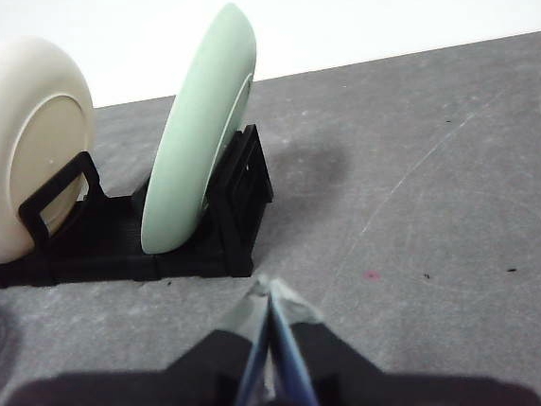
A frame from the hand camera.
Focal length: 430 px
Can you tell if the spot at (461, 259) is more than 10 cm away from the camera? Yes
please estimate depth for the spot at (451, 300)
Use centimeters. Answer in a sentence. The distance between the lens and the spot at (451, 300) is 27.0 cm.
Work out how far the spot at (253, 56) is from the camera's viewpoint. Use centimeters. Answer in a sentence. Relative to the camera, the spot at (253, 56) sits at a depth of 31.1 cm.
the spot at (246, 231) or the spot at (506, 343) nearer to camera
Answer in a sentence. Of the two, the spot at (246, 231) and the spot at (506, 343), the one nearest the camera is the spot at (506, 343).
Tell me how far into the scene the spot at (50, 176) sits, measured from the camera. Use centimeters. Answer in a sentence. The depth at the spot at (50, 176) is 37.7 cm.
